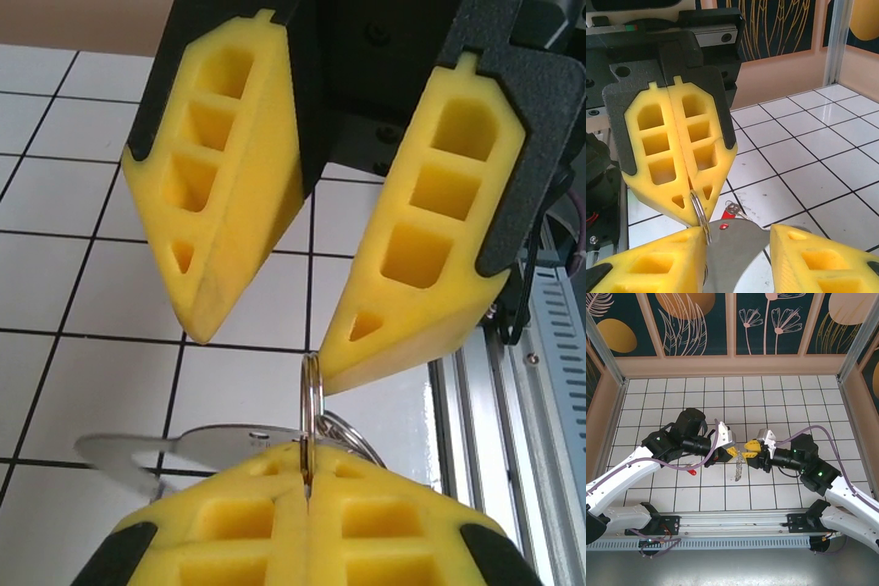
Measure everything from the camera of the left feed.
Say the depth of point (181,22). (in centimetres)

It's roughly 9.9 centimetres from the lens.

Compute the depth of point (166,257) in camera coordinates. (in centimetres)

Point (166,257) sits about 9.4 centimetres away.

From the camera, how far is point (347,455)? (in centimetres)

The depth is 8.5 centimetres.

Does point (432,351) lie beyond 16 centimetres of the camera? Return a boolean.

false

